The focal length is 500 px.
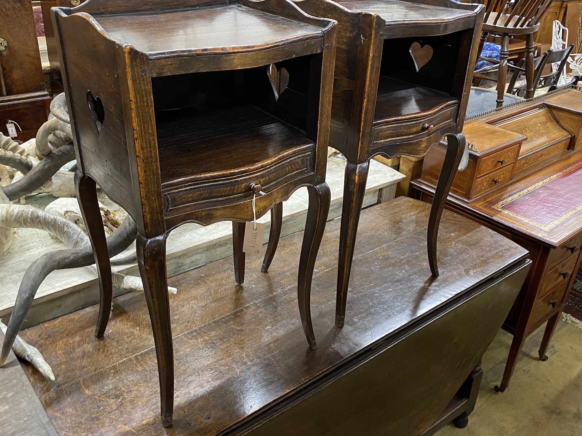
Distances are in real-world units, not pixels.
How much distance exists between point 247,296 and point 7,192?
3.12ft

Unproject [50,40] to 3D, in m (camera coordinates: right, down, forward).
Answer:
(-1.62, -1.20, 3.32)

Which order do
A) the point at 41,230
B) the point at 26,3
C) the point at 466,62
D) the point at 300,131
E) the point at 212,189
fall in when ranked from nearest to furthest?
the point at 212,189, the point at 300,131, the point at 466,62, the point at 41,230, the point at 26,3

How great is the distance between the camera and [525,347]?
8.29 feet

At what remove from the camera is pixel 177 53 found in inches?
30.4

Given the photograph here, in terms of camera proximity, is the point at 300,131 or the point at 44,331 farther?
the point at 44,331

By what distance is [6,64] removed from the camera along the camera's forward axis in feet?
8.30

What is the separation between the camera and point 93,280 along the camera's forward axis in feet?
4.91

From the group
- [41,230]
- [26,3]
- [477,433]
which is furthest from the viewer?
[26,3]

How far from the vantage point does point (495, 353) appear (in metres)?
2.49

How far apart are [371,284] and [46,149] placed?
1.16 metres

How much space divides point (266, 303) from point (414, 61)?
866 mm

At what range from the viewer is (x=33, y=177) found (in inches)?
67.0

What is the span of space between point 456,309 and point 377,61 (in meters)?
0.87

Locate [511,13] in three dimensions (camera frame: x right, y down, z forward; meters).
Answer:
(1.31, -1.21, 2.96)

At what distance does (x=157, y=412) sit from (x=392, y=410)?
755 millimetres

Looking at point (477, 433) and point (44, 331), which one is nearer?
point (44, 331)

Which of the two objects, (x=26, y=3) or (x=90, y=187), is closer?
(x=90, y=187)

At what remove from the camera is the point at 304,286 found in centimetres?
124

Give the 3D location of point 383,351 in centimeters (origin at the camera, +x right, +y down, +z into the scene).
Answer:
(26, 37, 139)

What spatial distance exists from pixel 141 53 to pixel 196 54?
88 millimetres

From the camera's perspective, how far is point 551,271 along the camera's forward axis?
2.00 metres

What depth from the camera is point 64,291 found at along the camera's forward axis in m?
1.46
